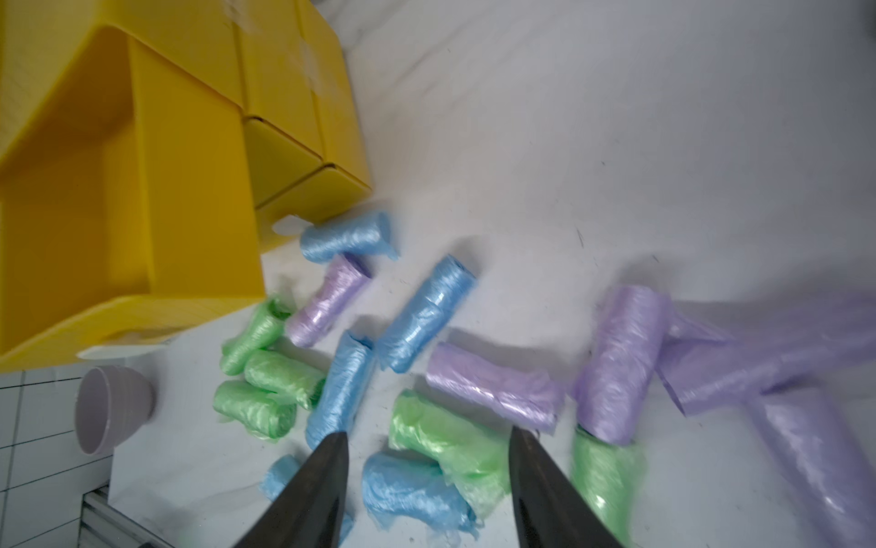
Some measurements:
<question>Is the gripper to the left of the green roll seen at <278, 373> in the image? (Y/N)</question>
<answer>N</answer>
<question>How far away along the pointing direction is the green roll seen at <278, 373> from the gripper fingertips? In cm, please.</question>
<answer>approx. 18.7 centimeters</answer>
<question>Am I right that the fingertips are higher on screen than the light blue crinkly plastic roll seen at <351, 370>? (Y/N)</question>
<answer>N</answer>
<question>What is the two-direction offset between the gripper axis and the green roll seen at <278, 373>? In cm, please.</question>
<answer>16.2 centimeters left; 14.9 centimeters down</answer>
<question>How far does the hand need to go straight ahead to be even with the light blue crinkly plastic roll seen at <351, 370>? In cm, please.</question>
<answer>approx. 16.0 centimeters</answer>
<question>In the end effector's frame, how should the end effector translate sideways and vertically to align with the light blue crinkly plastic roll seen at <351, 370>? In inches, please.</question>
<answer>2.9 inches left; 4.7 inches down</answer>
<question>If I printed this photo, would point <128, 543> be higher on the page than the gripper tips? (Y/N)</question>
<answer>N</answer>
